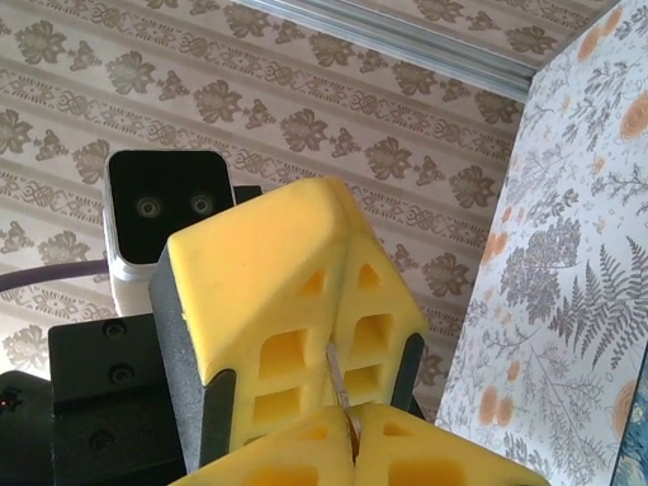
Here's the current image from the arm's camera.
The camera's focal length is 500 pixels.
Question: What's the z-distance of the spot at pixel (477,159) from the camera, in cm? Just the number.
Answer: 75.8

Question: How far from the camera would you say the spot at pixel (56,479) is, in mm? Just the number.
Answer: 118

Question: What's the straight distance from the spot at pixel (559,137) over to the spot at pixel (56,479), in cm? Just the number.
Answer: 54.8

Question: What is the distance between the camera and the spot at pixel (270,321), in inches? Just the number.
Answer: 3.5

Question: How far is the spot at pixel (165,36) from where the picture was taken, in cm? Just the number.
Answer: 75.5

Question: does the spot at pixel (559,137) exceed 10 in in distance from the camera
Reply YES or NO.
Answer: YES

